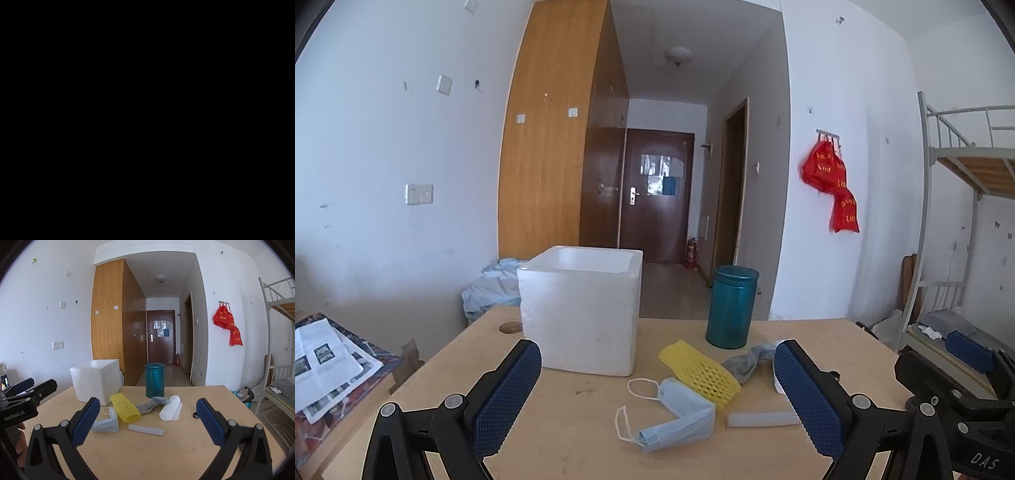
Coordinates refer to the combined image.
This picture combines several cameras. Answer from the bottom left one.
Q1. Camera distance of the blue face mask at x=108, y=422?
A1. 27 cm

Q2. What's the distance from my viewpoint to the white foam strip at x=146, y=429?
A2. 29 cm

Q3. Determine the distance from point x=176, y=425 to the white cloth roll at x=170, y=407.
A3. 7 cm

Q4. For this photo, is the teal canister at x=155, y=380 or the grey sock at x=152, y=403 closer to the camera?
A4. the grey sock

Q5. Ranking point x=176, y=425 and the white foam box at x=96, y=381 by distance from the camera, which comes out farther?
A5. the white foam box at x=96, y=381

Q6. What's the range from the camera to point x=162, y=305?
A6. 384 cm

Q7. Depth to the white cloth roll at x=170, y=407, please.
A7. 35 cm

